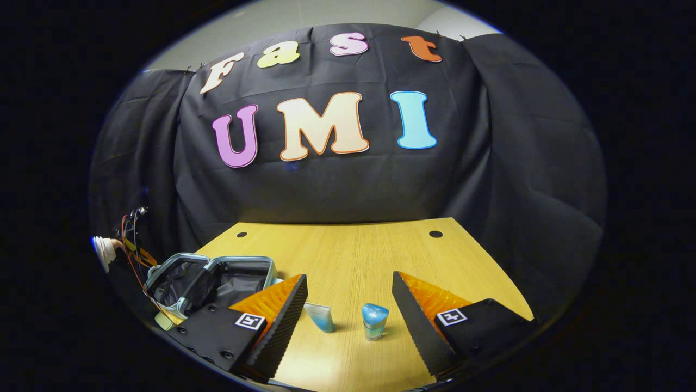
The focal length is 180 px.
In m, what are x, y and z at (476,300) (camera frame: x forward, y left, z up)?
(0.267, -0.308, -0.268)

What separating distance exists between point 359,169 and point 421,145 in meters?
0.29

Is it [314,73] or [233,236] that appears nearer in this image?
[314,73]

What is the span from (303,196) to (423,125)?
2.025 feet

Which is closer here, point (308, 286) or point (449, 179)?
point (308, 286)

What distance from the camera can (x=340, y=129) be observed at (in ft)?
2.11

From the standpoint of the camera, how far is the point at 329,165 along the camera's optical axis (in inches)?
26.87

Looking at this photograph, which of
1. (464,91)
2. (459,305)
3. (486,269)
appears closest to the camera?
(459,305)

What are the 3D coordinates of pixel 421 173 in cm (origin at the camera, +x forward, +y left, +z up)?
(67.7, -30.4, 13.3)

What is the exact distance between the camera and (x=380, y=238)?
626 mm

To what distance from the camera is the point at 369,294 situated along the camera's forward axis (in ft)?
1.23

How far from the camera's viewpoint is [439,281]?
1.221 ft

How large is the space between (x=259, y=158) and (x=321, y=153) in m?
0.29

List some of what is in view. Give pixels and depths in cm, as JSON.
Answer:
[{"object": "table", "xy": [353, 256], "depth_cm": 54.0}, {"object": "small blue-capped bottle", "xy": [375, 321], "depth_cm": 17.1}, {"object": "suitcase", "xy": [217, 277], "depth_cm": 37.5}, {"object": "blue tube", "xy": [321, 317], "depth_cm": 21.5}]

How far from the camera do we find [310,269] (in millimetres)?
482

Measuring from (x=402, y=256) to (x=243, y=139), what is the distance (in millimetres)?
839

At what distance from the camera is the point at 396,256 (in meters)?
0.51

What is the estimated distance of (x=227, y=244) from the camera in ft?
2.02
